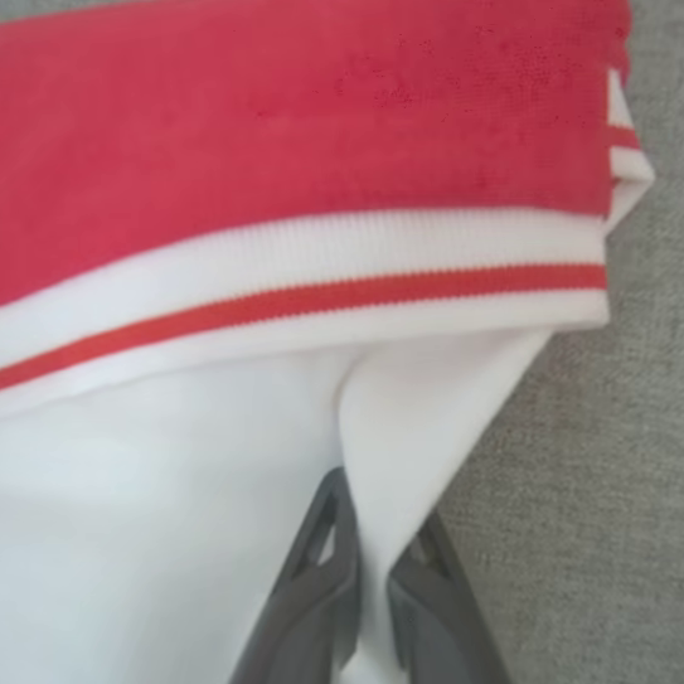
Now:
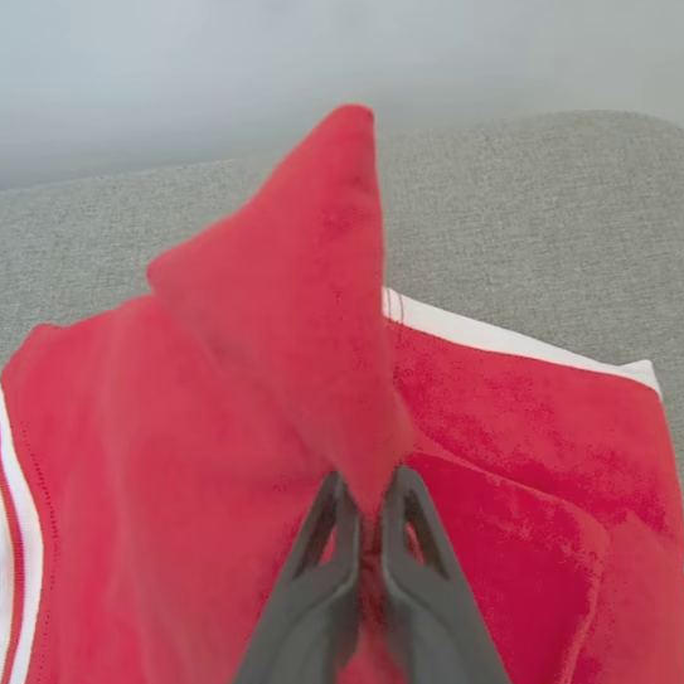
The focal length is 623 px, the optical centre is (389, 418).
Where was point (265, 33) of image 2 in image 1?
out of view
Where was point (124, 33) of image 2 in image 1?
out of view
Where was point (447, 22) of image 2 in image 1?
out of view
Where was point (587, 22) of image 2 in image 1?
out of view
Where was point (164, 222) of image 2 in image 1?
out of view
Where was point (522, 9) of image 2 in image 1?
out of view
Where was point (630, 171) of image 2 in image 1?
out of view
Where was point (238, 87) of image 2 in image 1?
out of view
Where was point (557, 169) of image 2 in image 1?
out of view
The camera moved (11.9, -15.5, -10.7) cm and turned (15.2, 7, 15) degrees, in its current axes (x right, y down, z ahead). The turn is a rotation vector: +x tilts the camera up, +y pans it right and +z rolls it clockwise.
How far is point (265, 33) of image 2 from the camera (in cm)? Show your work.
In image 1: out of view, so can't triangulate
Depth ≈ 34.2 cm
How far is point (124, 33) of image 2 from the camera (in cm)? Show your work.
In image 1: out of view, so can't triangulate
Depth ≈ 33.3 cm
